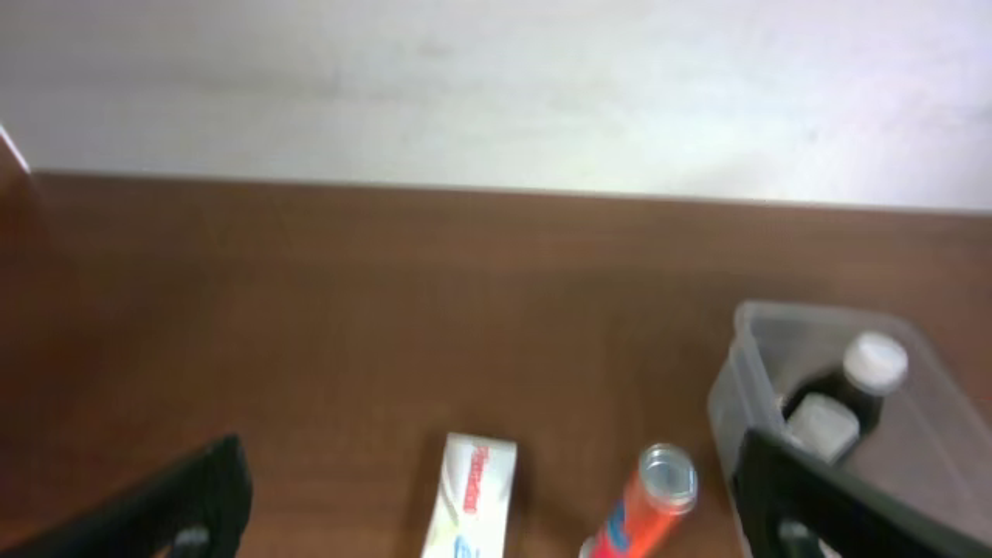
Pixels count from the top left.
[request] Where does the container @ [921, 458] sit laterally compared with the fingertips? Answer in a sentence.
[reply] Laterally, the container @ [921, 458] lies away from the gripper tips by 29.8 cm to the right.
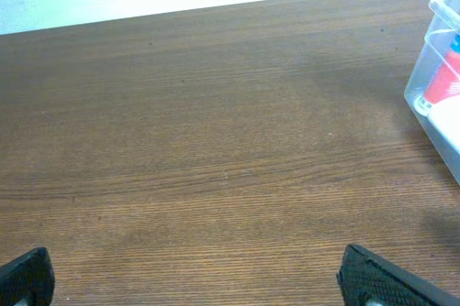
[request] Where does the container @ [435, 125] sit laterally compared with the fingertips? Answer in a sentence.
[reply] Laterally, the container @ [435, 125] lies away from the gripper tips by 21.8 cm to the right.
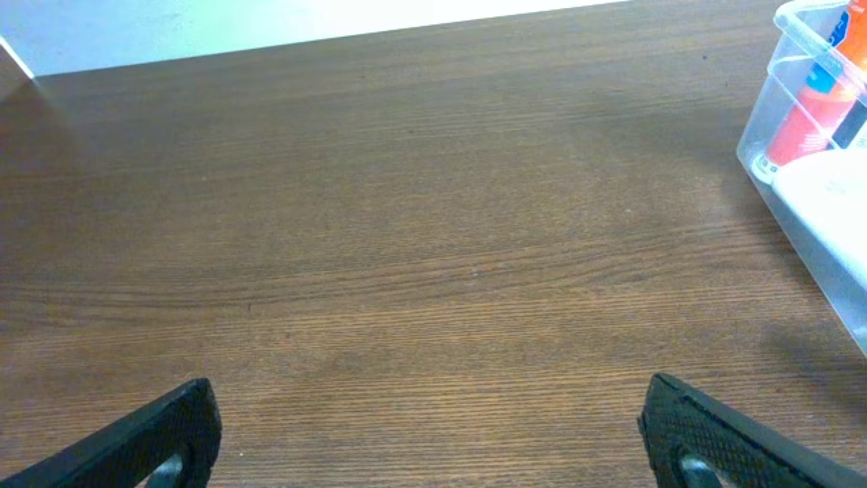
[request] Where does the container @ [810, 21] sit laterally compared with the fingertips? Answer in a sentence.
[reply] Laterally, the container @ [810, 21] lies away from the gripper tips by 22.5 cm to the right.
